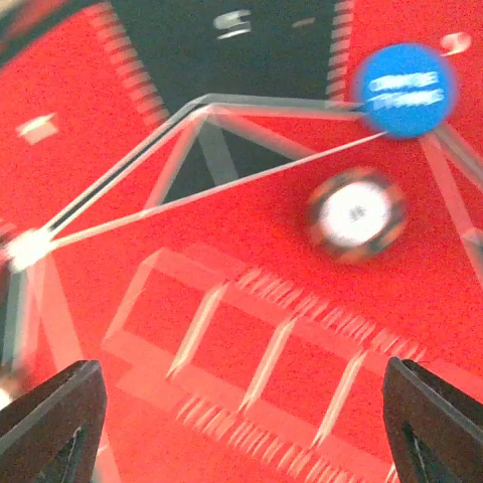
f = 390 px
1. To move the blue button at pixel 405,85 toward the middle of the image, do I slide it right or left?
left
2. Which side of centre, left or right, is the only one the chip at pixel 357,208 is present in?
right
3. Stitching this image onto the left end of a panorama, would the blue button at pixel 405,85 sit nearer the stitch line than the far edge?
yes
